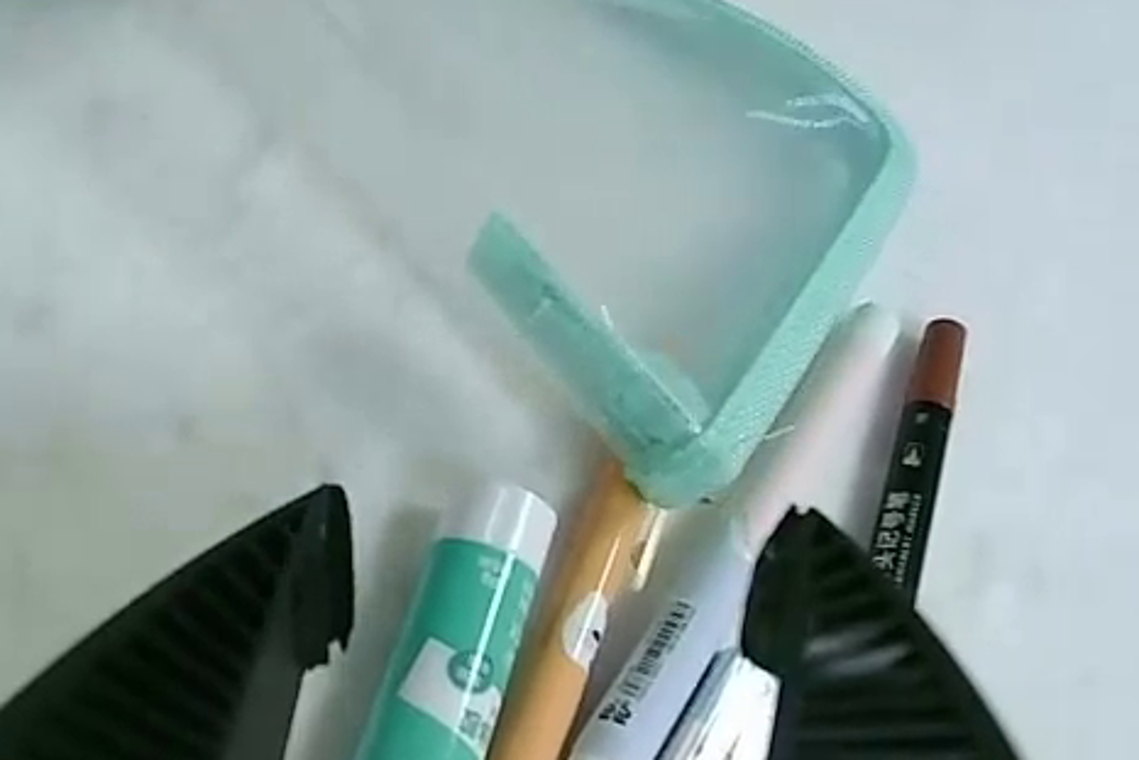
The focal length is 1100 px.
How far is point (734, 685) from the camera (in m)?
0.193
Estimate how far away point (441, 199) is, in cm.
23.6
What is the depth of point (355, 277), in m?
0.219
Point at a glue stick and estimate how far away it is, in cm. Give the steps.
Pixel: (455, 695)
Edge pixels: (373, 713), (488, 747)
Size in pixels = sqrt((488 - 373)**2 + (747 - 713)**2) = 120 px
Actual size ~ 1.9 cm
Distance from the camera = focal length * actual size / size in pixels = 1100 * 1.9 / 120 = 17.4 cm
